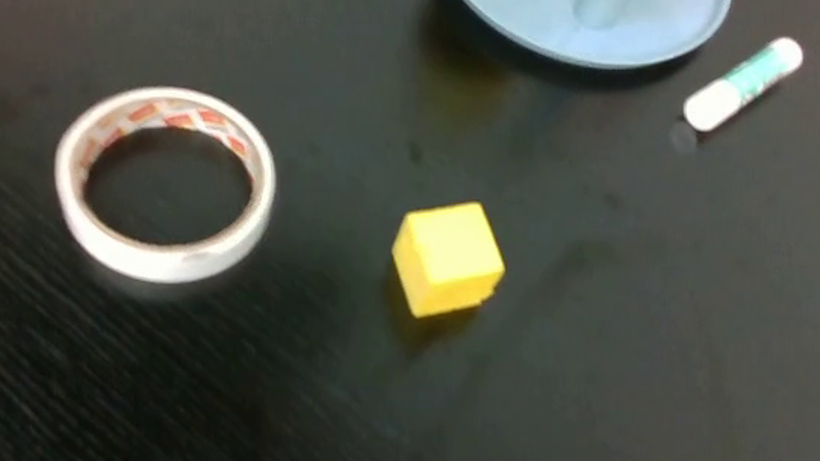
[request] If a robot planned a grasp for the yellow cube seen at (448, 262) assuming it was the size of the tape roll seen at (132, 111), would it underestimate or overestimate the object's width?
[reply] overestimate
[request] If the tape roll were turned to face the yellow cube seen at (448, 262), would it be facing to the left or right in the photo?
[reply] right
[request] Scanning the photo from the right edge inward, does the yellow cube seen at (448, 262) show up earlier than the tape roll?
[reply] yes
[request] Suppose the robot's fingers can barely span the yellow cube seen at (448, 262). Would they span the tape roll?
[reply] no
